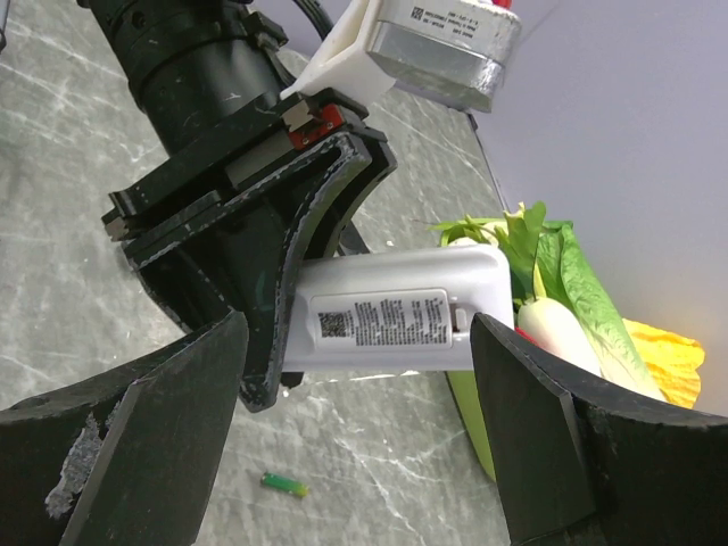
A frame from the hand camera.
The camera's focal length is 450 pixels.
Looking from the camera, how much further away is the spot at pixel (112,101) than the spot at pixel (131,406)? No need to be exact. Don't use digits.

three hundred ninety-five millimetres

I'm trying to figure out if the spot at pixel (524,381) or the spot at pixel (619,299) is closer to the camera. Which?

the spot at pixel (524,381)

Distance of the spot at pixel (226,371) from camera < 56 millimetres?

no

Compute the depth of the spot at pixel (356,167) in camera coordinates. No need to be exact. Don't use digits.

one hundred fifty-four millimetres

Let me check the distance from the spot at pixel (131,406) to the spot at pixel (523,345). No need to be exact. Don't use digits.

eighty-seven millimetres

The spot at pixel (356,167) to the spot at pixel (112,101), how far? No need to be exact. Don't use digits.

four hundred forty-six millimetres

